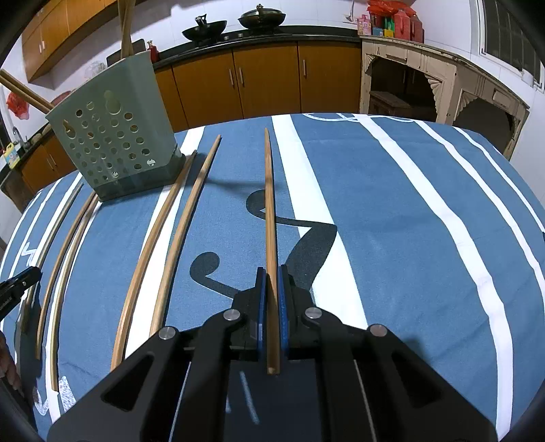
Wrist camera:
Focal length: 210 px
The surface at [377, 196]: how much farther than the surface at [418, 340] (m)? Around 0.081 meters, I think.
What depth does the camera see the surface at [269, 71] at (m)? The surface at [269, 71] sits about 1.029 meters away.
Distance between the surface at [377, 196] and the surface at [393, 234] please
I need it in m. Somewhere around 0.043 meters.
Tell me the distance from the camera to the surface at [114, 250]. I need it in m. Its depth is about 0.156 meters.
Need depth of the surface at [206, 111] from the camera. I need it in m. 1.191 meters.
